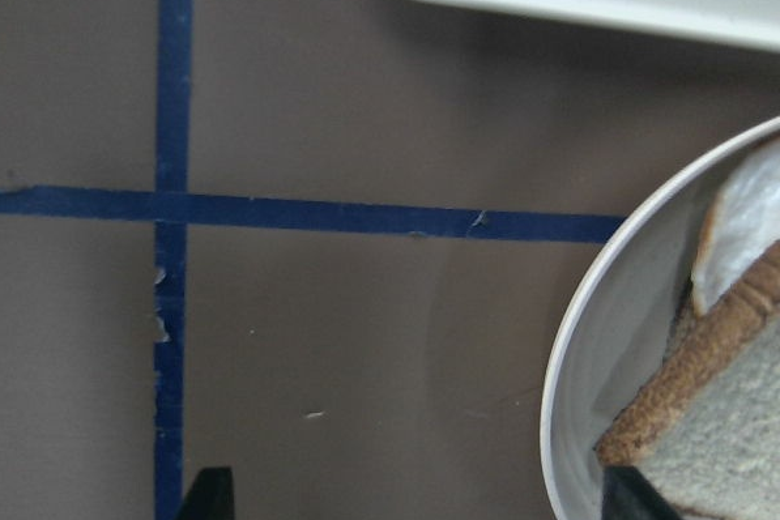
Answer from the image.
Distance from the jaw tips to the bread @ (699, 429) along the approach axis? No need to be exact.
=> Roughly 3 cm
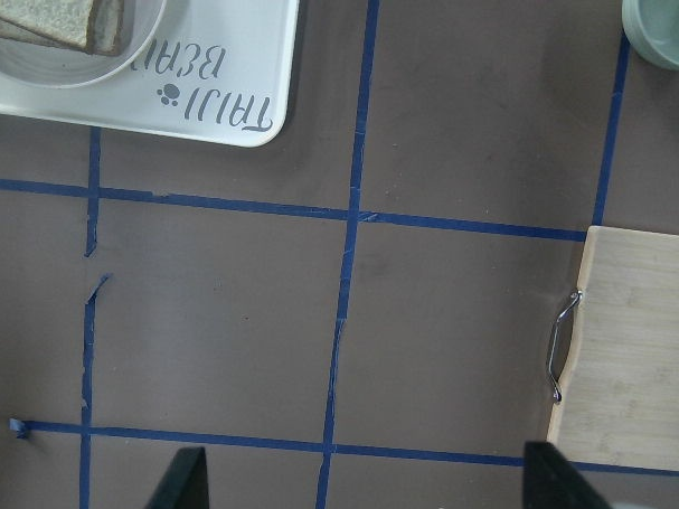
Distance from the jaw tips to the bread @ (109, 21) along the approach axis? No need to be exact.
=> Roughly 31 cm
